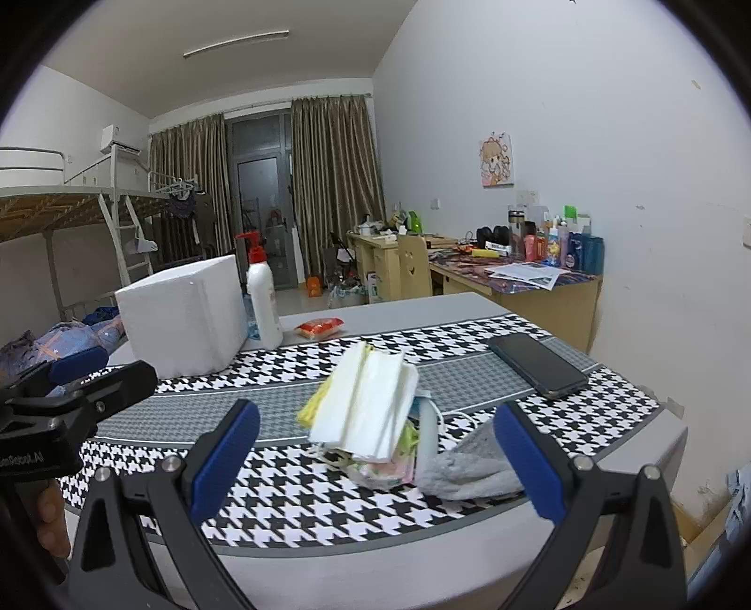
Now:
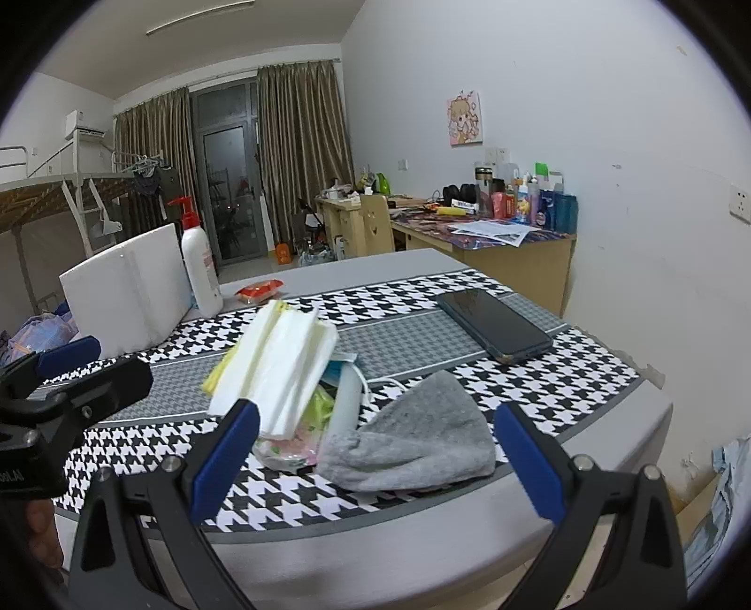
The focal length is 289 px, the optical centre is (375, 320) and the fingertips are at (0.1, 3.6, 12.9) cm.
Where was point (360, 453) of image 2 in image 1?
[456, 469]
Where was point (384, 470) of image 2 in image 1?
[472, 482]
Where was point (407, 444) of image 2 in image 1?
[488, 462]
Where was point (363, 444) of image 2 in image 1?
[456, 462]
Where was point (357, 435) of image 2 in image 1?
[452, 455]
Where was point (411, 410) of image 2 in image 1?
[490, 436]
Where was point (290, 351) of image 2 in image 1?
[385, 388]
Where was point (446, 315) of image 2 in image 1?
[497, 357]
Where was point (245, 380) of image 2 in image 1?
[347, 412]
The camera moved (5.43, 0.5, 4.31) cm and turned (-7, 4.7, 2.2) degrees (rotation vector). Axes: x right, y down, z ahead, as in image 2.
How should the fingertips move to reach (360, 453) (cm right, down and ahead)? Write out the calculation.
In image 1: (456, 469)
Lens distortion: too large to triangulate
Estimated depth ≈ 15.3 cm
Right of the camera ≈ -0.9 cm
Down from the camera ≈ 7.6 cm
Offset = (right, down, depth) − fingertips = (-0.9, 7.6, 15.3) − (0.1, 3.6, 12.9) = (-1.0, 4.0, 2.4) cm
Between the fingers? no
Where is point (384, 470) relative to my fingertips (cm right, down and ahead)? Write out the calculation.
In image 1: (472, 482)
Lens distortion: too large to triangulate
Estimated depth ≈ 15.4 cm
Right of the camera ≈ 0.5 cm
Down from the camera ≈ 8.9 cm
Offset = (right, down, depth) − fingertips = (0.5, 8.9, 15.4) − (0.1, 3.6, 12.9) = (0.4, 5.3, 2.5) cm
Between the fingers? no
